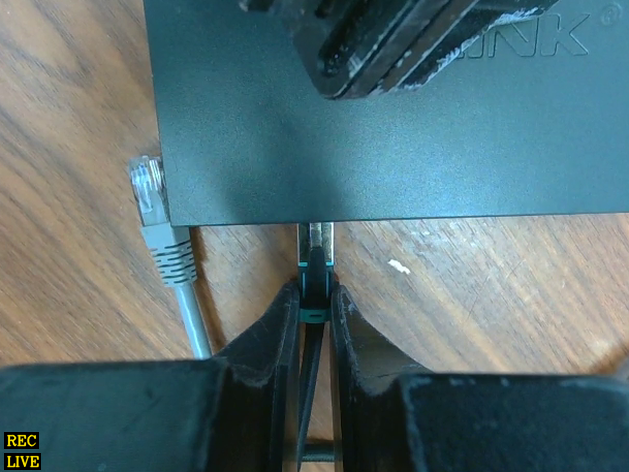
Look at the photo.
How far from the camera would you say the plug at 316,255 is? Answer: 5.3 in
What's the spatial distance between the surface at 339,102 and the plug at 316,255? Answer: 1.9 in
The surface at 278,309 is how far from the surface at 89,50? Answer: 4.0 in
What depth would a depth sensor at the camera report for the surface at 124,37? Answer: 5.1 in
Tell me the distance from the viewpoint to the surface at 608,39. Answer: 4.2 in
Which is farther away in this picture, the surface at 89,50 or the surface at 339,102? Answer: the surface at 89,50
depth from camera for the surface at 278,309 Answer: 4.5 in
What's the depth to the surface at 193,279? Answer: 5.7 in
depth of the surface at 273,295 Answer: 6.0 in
